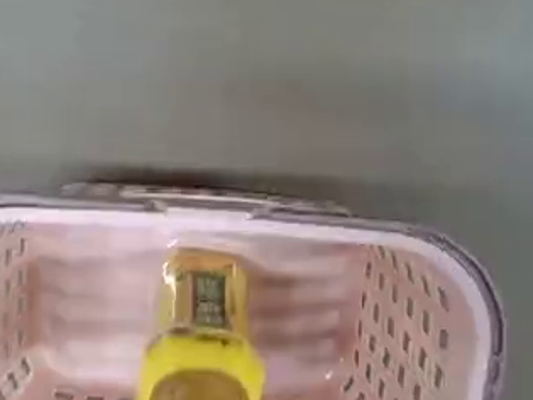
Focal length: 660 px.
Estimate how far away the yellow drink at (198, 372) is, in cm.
32.0
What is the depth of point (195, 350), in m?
0.317
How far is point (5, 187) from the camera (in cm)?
46.5
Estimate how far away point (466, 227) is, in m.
0.489
